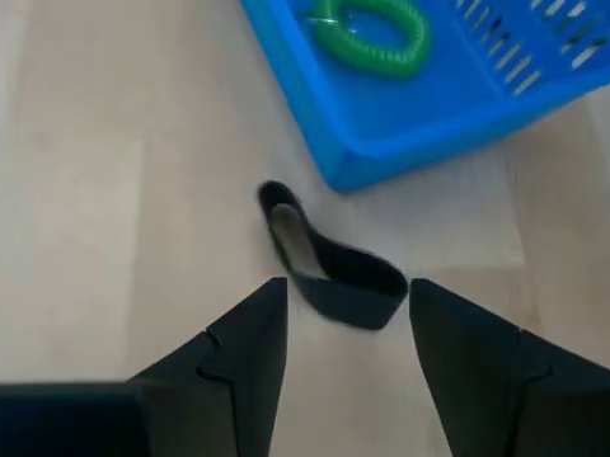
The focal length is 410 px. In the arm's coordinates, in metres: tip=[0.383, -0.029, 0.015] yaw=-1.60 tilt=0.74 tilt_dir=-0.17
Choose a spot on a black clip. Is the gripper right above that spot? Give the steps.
Black clip: at (331, 263)
Going straight down, the gripper lands at: (338, 310)
Gap right in the picture ~ -0.003 m
Gap up in the picture ~ 0.016 m
Picture right, in the arm's axes = (cos(yaw), sin(yaw)) = (cos(-1.60), sin(-1.60)) = (-0.029, -1.000)
Picture up, in the arm's axes = (-sin(yaw), cos(yaw)) = (1.000, -0.029)
Move = gap right * picture right + gap up * picture up = -0.003 * (-0.029, -1.000) + 0.016 * (1.000, -0.029) = (0.016, 0.003) m
Goal = tip + move = (0.383, -0.029) + (0.016, 0.003) = (0.399, -0.026) m
Distance to move = sqrt(0.016**2 + 0.003**2) = 0.016 m
Lined up (within 0.02 m)? 0.016 < 0.02, so yes
